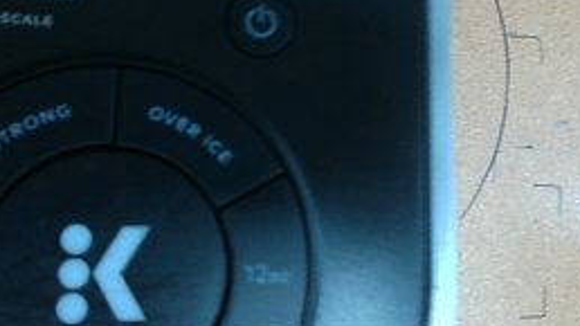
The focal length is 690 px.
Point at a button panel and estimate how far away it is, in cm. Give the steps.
Location: (176, 91)
Opposite edges: (119, 90), (264, 180)
Span in the image = sqrt((264 - 119)^2 + (180 - 90)^2) = 171 px
Physical span: about 2.8 cm
Distance from the camera = focal length * physical span / span in the image = 690 * 2.8 / 171 = 11.3 cm
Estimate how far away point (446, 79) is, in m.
0.12
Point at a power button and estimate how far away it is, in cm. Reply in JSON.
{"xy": [261, 23], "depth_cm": 12.0}
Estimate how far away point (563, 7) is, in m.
0.47
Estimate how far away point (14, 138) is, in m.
0.11
